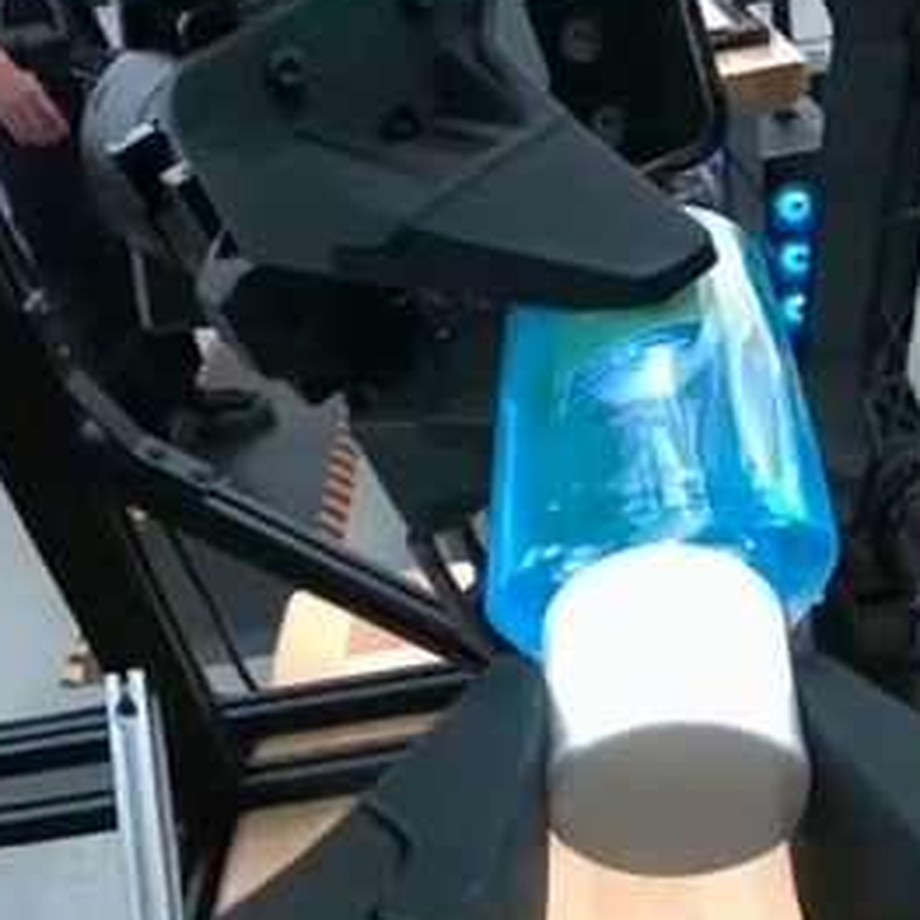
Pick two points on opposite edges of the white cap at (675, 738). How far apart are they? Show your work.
Real size ≈ 3.0 cm
Edges: (667, 543), (682, 871)
Size in the image = √((682 - 667)² + (871 - 543)²) = 328 px
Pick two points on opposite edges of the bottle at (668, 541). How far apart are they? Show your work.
Real size ≈ 3.6 cm
Edges: (492, 528), (834, 554)
Size in the image = √((834 - 492)² + (554 - 528)²) = 343 px
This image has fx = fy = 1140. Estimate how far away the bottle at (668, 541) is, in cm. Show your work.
Distance from the camera = focal length × real size / size in the image = 1140 × 3.6 / 343 = 12.0 cm
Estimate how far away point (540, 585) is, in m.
0.115
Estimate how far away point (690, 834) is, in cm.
9.5
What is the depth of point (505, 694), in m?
0.094
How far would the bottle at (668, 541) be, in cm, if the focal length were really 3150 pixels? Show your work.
Distance from the camera = focal length × real size / size in the image = 3150 × 3.6 / 343 = 33.1 cm
